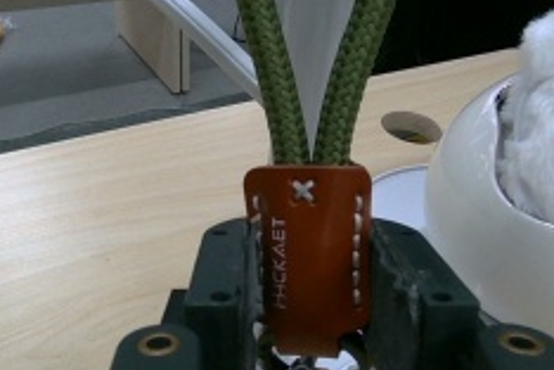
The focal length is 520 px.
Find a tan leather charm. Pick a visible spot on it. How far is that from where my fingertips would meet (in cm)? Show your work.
Where the fingertips would meet: at (311, 259), depth ≈ 11.4 cm
Tan leather charm: at (306, 200), depth ≈ 9.4 cm
Ahead = object depth − fingertip depth = 9.4 − 11.4 = -2.0 cm
Right of the fingertips ≈ -0.2 cm
Down from the fingertips ≈ -1.2 cm
Total distance = √(ahead² + right² + down²) = √((-2.0)² + (-0.2)² + (-1.2)²) = 2.3 cm
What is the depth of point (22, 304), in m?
0.249
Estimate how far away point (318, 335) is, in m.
0.095
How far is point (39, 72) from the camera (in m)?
1.720
